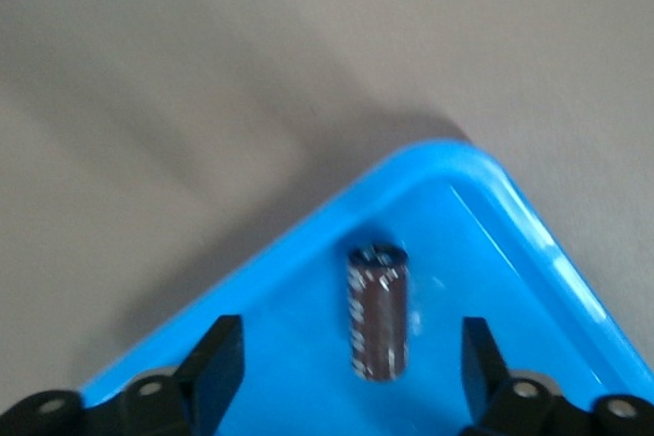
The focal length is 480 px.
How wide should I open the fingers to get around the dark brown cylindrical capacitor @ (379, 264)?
2.7 centimetres
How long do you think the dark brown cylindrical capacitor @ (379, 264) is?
6.6 centimetres
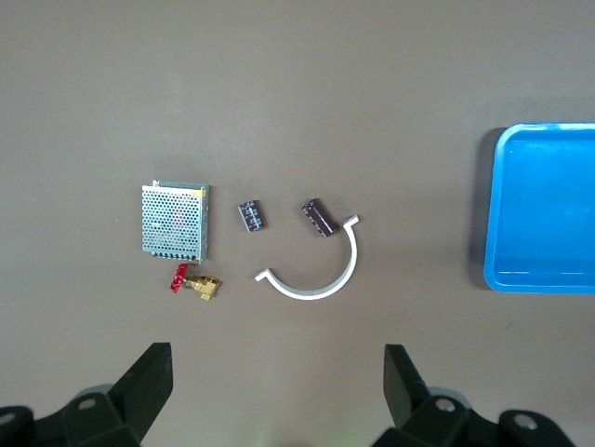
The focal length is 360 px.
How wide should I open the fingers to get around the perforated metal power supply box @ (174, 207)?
10.7 centimetres
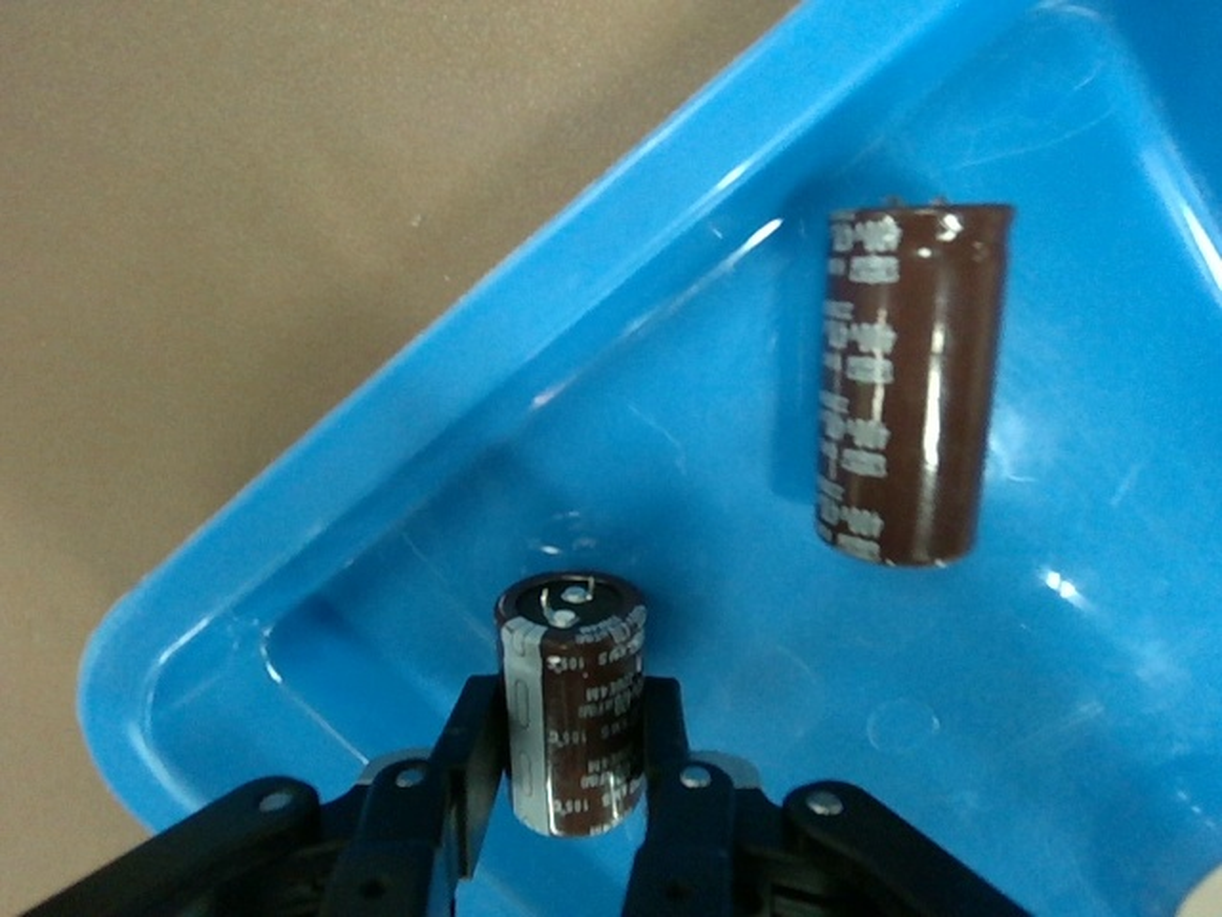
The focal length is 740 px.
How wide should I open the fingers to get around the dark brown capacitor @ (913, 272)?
2.8 centimetres
